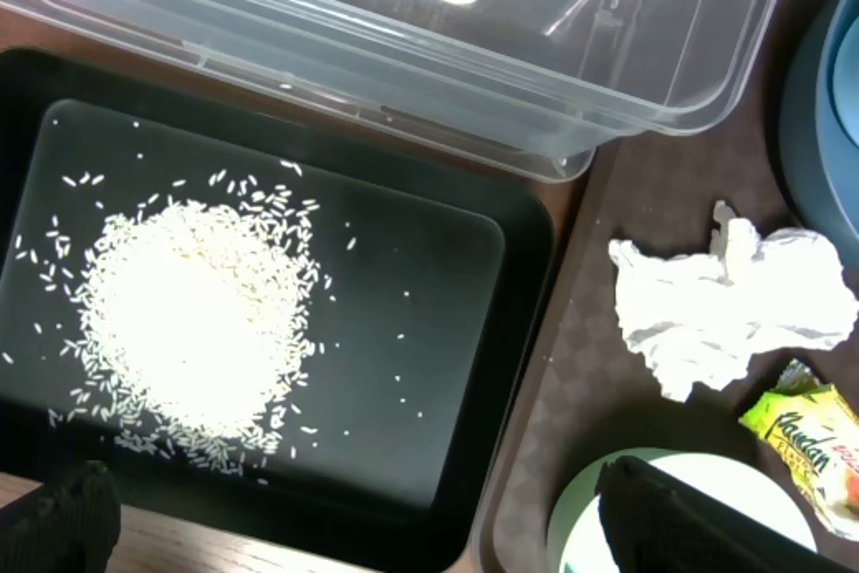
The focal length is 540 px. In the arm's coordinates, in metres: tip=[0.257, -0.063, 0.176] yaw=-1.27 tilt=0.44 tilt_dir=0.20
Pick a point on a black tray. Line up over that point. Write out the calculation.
Black tray: pixel (368, 502)
Spot straight below the gripper: (335, 359)
Offset right in the picture ~ 0.019 m
Offset up in the picture ~ -0.075 m
Picture right, in the arm's axes = (cos(yaw), sin(yaw)) = (cos(-1.27), sin(-1.27)) = (0.296, -0.955)
Picture up, in the arm's axes = (-sin(yaw), cos(yaw)) = (0.955, 0.296)
Move = offset right * picture right + offset up * picture up = 0.019 * (0.296, -0.955) + (-0.075) * (0.955, 0.296) = (-0.066, -0.040) m
New position = tip + move = (0.257, -0.063) + (-0.066, -0.040) = (0.191, -0.103) m
Distance to move = sqrt((-0.066)**2 + (-0.040)**2) = 0.077 m
Lined up before moving (within 0.02 m)? 0.077 >= 0.02, so no
